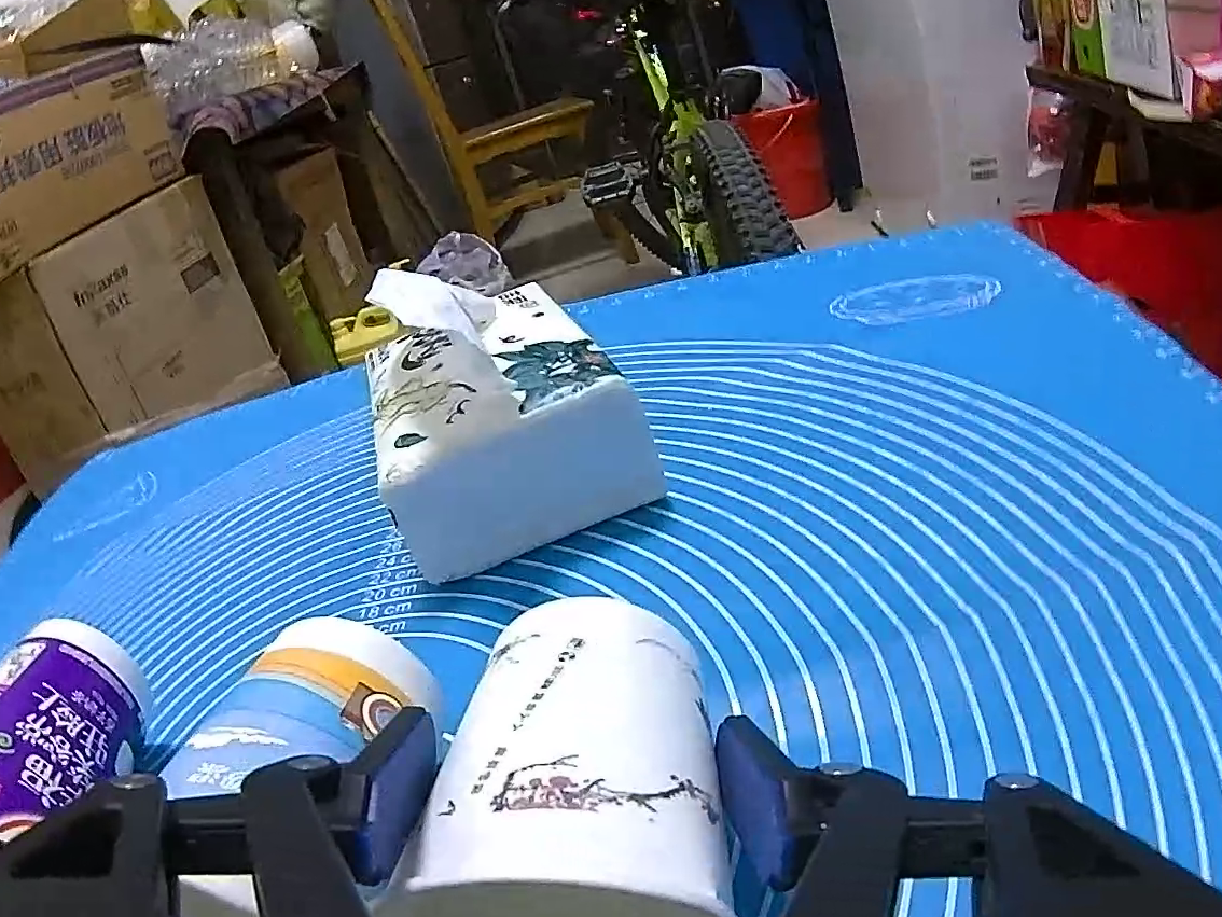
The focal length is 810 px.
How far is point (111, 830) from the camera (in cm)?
8.0
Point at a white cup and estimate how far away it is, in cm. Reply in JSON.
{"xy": [575, 808], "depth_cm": 10.6}
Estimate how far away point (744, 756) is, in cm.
12.1
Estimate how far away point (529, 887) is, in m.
0.093
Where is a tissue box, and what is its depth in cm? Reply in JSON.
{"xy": [515, 443], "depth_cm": 25.0}
